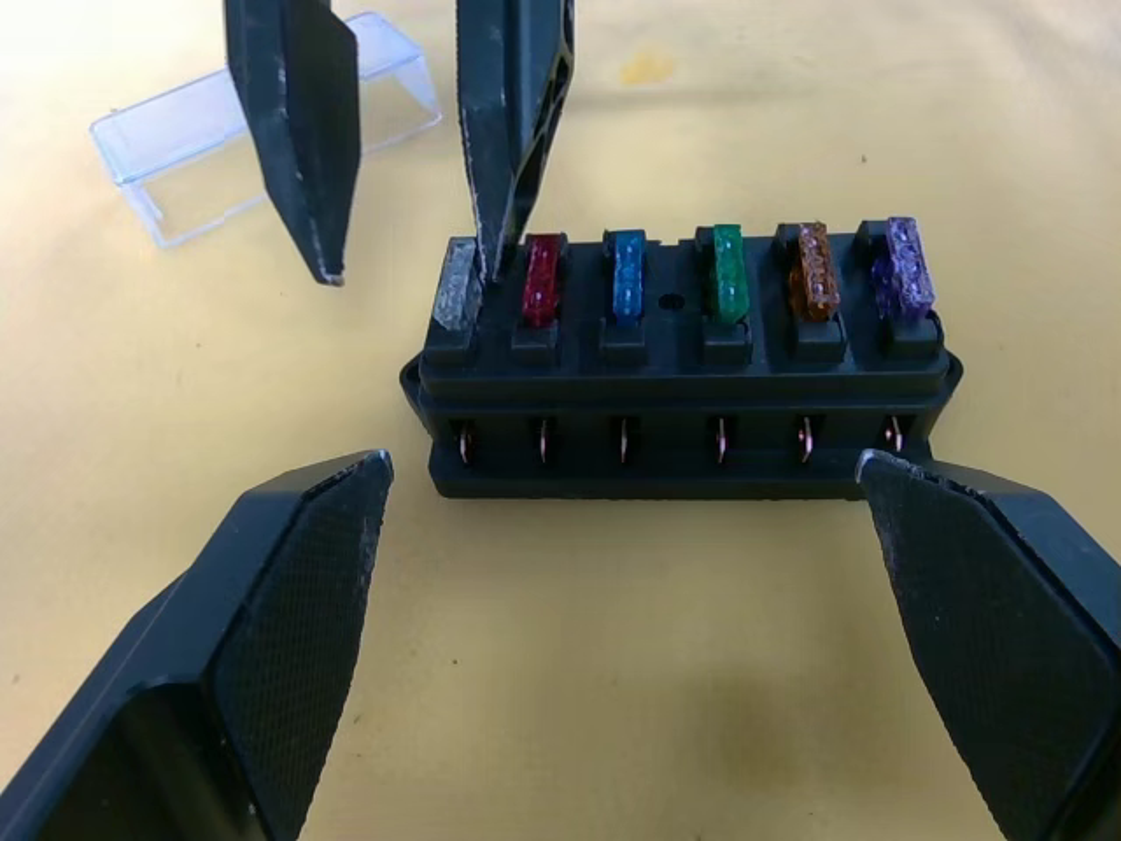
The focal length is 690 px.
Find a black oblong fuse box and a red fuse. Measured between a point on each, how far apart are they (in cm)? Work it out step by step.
Black oblong fuse box: pixel (722, 363), depth ≈ 12.3 cm
Red fuse: pixel (547, 246), depth ≈ 13.4 cm
Gap in the image plane ≈ 3.9 cm
Depth gap = 13.4 − 12.3 = 1.1 cm
Straight-line distance = √(gap in the image plane² + depth gap²) = √(3.9² + 1.1²) = 4.1 cm
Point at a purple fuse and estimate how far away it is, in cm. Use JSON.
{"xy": [901, 279], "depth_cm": 11.9}
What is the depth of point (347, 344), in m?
0.169
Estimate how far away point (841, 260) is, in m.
0.135
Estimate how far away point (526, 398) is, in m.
0.128
